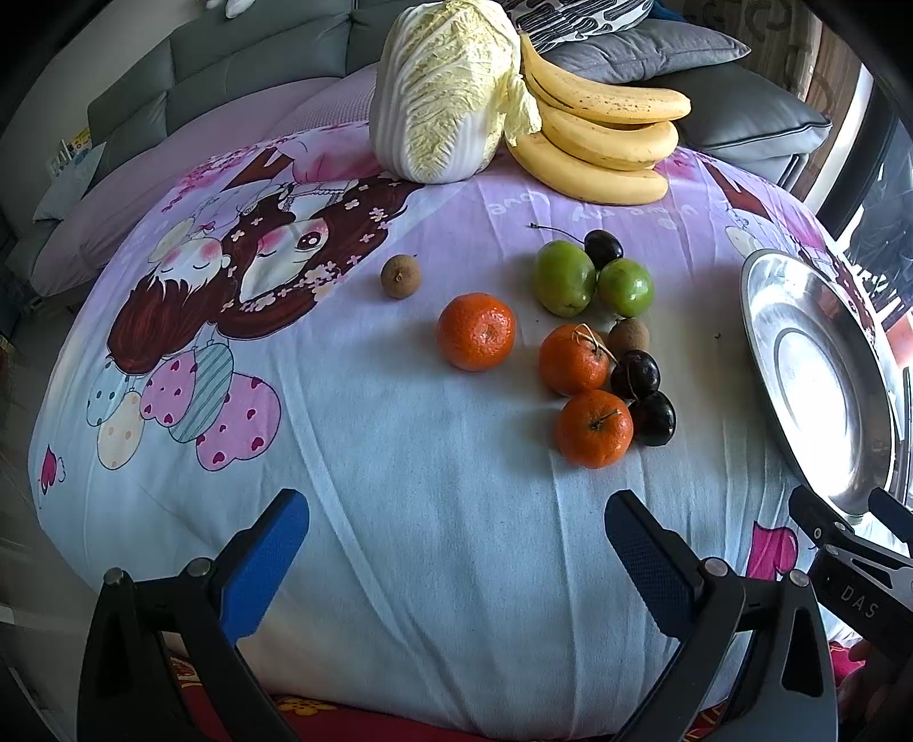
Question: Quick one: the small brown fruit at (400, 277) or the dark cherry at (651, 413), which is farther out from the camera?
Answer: The small brown fruit.

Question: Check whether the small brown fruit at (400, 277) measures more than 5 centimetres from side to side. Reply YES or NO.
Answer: NO.

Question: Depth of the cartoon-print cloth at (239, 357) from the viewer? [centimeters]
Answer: 20.1 centimetres.

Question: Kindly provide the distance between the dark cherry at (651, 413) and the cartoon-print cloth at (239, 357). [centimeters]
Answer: 24.8 centimetres.

